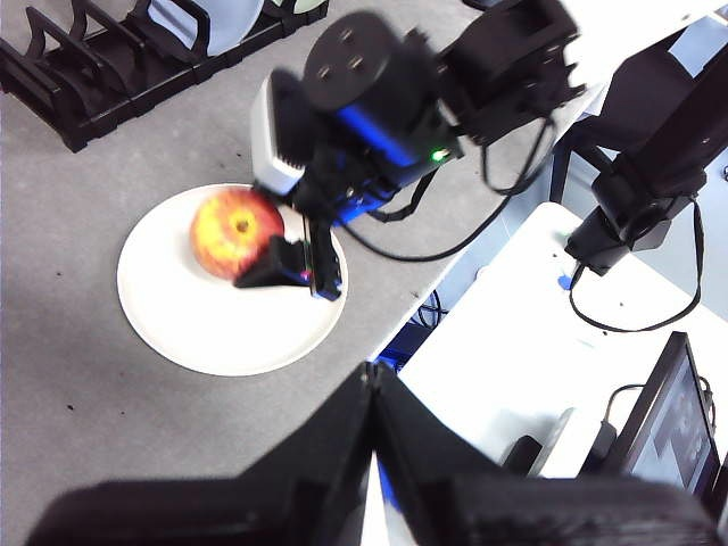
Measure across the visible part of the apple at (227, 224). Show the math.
Real size ≈ 6.2 cm
Edge pixels: (204, 200), (257, 256)
Size in pixels = √((257 − 204)² + (256 − 200)²) = 77 px
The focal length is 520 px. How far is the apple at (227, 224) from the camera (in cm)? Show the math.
Distance from the camera = focal length × real size / size in pixels = 520 × 6.2 / 77 = 41.9 cm
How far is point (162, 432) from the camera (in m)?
0.41
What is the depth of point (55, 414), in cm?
39.6
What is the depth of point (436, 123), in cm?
29.7
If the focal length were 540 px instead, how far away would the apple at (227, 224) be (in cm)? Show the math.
Distance from the camera = focal length × real size / size in pixels = 540 × 6.2 / 77 = 43.5 cm
